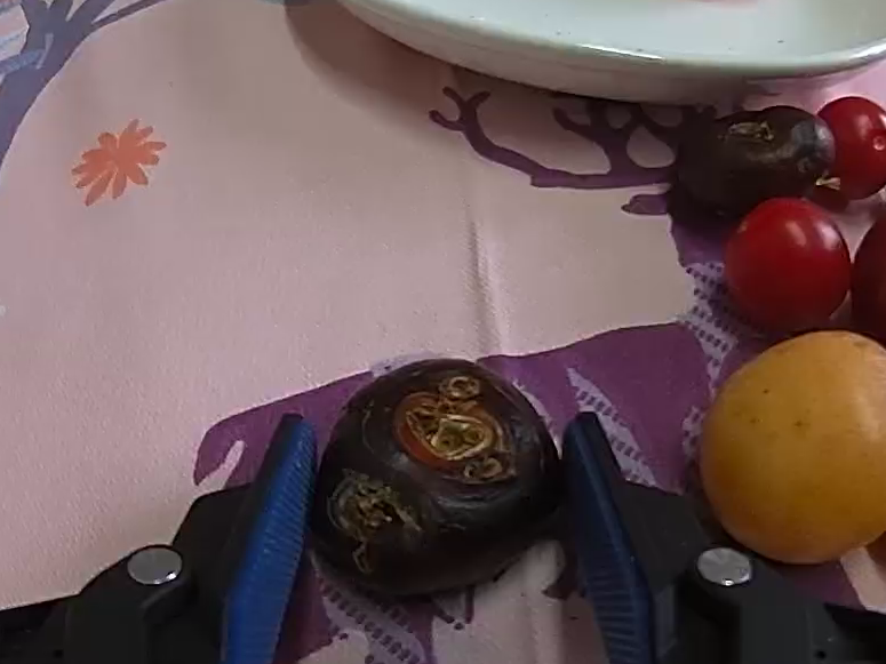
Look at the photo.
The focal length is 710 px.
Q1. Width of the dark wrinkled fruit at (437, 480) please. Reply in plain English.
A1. Close to 3.9 cm.

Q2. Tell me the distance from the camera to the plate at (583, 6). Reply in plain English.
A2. It's roughly 24.1 cm from the lens.

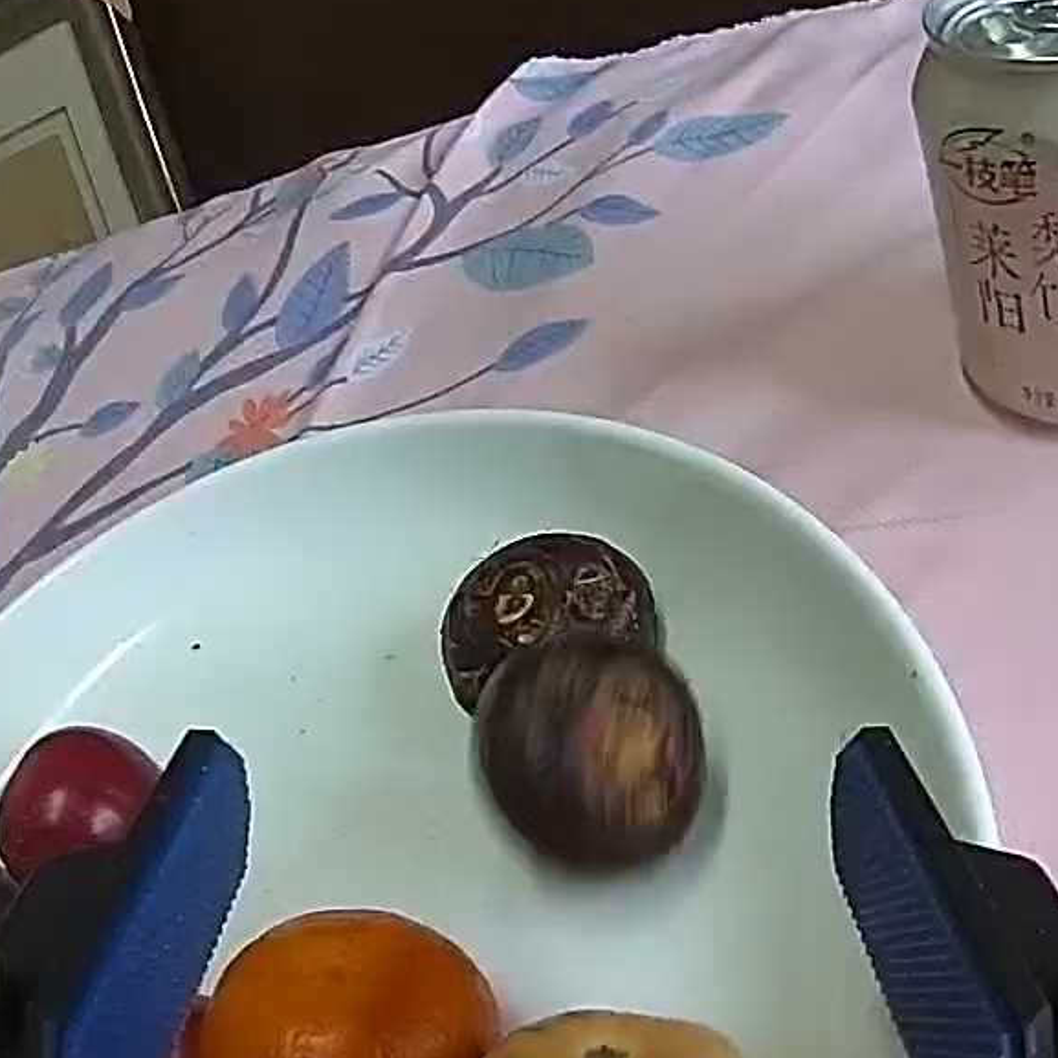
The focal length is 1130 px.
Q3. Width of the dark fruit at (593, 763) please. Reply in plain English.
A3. Close to 4.1 cm.

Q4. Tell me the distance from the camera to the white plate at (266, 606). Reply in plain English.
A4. It's roughly 27.1 cm from the lens.

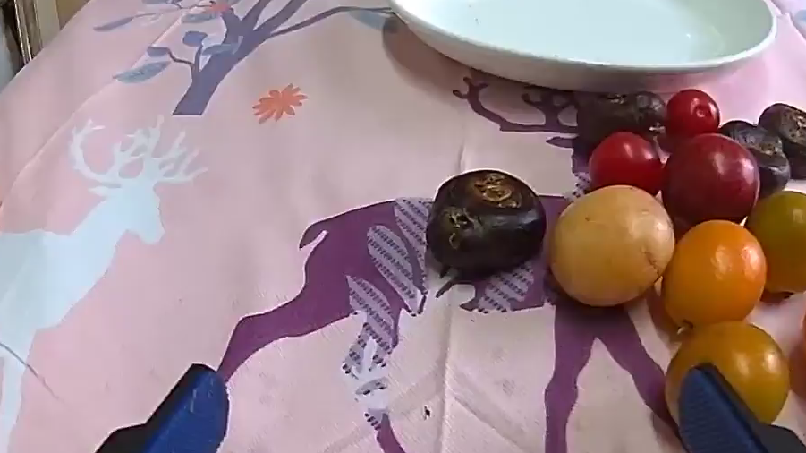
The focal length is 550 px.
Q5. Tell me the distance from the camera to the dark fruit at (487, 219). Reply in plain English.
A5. It's roughly 19.5 cm from the lens.

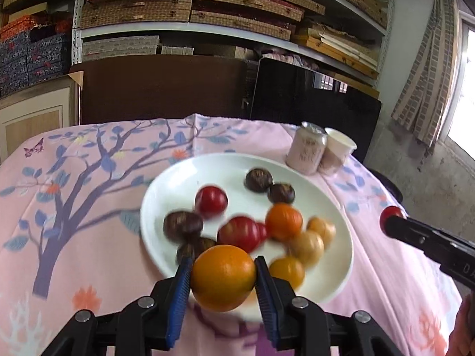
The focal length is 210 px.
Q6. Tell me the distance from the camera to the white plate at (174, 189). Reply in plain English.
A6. It's roughly 27.1 cm from the lens.

